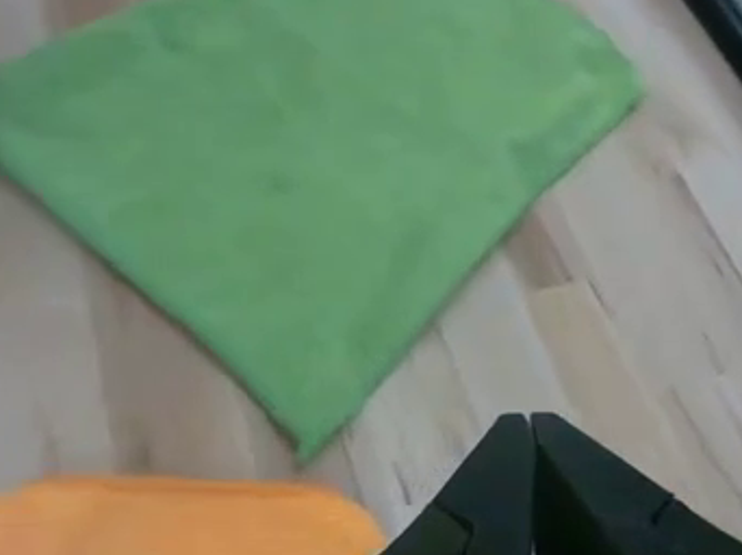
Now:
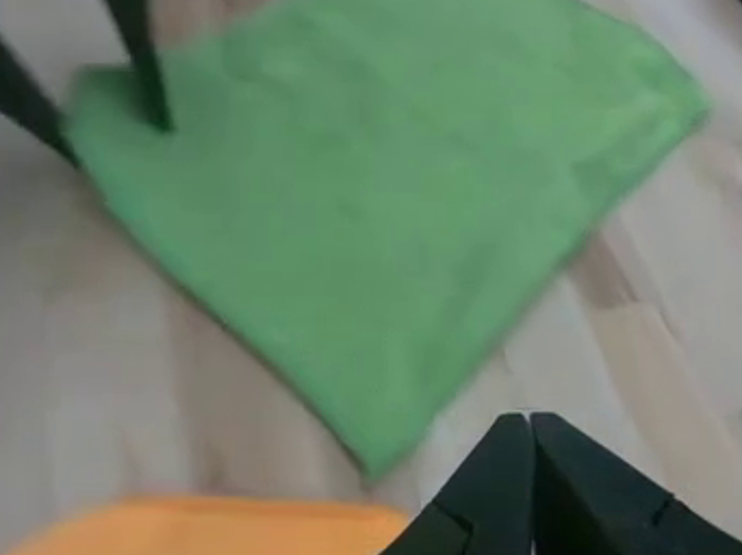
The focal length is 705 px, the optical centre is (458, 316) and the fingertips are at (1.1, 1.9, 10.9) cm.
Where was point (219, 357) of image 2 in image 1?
[144, 335]
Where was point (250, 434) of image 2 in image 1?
[178, 414]
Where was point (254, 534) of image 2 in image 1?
[183, 514]
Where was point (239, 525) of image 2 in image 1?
[167, 506]
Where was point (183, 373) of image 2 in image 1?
[106, 352]
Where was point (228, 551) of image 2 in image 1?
[155, 533]
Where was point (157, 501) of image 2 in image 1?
[78, 483]
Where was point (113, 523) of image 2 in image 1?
[30, 506]
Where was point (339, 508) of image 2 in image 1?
[270, 487]
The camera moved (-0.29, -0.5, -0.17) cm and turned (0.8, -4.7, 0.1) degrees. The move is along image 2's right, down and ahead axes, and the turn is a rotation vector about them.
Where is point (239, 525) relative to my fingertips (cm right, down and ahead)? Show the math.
Same point in image 1: (167, 506)
Lens distortion: small
Without the rotation = (167, 506) rotated by (-0.8, 4.7, -0.1) degrees = (232, 511)
Parallax in y = 511 - 525 = -14 px
Pixels from centre = 511 - 316 = 195 px
Depth = (focal length * move down - pixels from centre * move ahead) / parallax = (705 * (-0.5) - 195 * (-0.17)) / (-14) = (-352.5 - (-33.15)) / (-14) = -319.35 / (-14) = 22.8 cm
Right of the camera = (x - centre x) * depth / focal length = (239 - 458) * 22.8 / 705 = -7.1 cm
Down from the camera = (y - centre y) * depth / focal length = (525 - 316) * 22.8 / 705 = 6.8 cm
Offset = (right, down, depth) - fingertips = (-7.1, 6.8, 22.8) - (1.1, 1.9, 10.9) = (-8.2, 4.9, 11.9) cm
If I closed now, would that point be between the fingertips? no
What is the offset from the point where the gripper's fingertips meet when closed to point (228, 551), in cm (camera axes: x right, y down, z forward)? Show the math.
Same point in image 1: (155, 533)
Lens distortion: small
Without the rotation = (155, 533) rotated by (-0.8, 4.7, -0.1) degrees = (221, 537)
Parallax in y = 537 - 551 = -14 px
Pixels from centre = 537 - 316 = 221 px
Depth = (focal length * move down - pixels from centre * move ahead) / parallax = (705 * (-0.5) - 221 * (-0.17)) / (-14) = (-352.5 - (-37.57)) / (-14) = -314.93 / (-14) = 22.5 cm
Right of the camera = (x - centre x) * depth / focal length = (228 - 458) * 22.5 / 705 = -7.3 cm
Down from the camera = (y - centre y) * depth / focal length = (551 - 316) * 22.5 / 705 = 7.5 cm
Offset = (right, down, depth) - fingertips = (-7.3, 7.5, 22.5) - (1.1, 1.9, 10.9) = (-8.4, 5.6, 11.6) cm
If I closed now, would that point be between the fingertips? no
